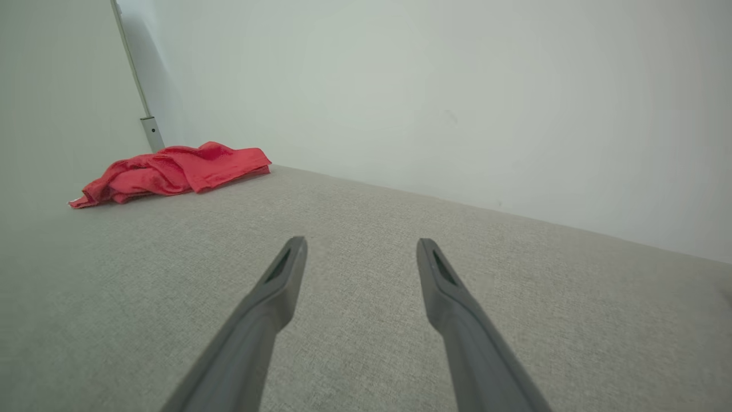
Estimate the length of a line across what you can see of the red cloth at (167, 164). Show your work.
Physical span ≈ 6.8 cm
Endpoints: (165, 148), (171, 194)
Apparent span = √((171 - 165)² + (194 - 148)²) = 46 px
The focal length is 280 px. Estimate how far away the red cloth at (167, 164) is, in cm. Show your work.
Depth = focal length · physical span / apparent span = 280 · 6.8 / 46 = 41.4 cm
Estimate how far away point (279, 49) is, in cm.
71.0
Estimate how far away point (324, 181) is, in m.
0.438
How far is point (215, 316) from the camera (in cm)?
21.3
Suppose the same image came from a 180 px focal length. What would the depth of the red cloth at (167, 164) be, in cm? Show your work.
Depth = focal length · physical span / apparent span = 180 · 6.8 / 46 = 26.6 cm
